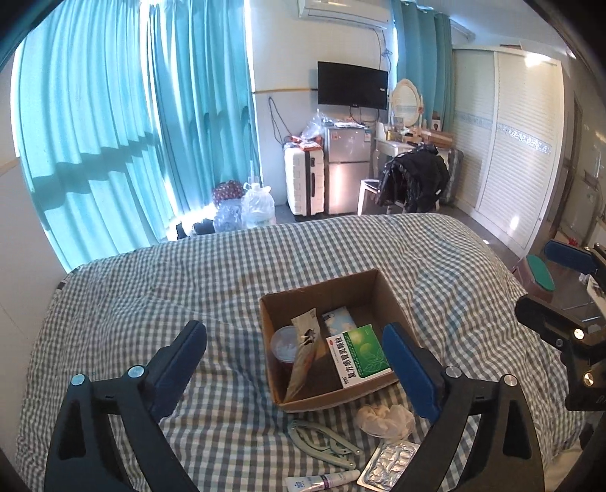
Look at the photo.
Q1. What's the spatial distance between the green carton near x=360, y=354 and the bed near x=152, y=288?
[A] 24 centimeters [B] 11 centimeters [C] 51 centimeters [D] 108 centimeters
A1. C

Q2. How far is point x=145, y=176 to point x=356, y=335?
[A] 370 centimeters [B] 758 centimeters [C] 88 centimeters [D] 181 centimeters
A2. D

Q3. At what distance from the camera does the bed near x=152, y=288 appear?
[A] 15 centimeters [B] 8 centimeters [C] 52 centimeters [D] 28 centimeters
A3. C

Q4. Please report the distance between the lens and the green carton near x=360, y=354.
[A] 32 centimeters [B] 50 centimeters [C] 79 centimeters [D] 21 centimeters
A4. A

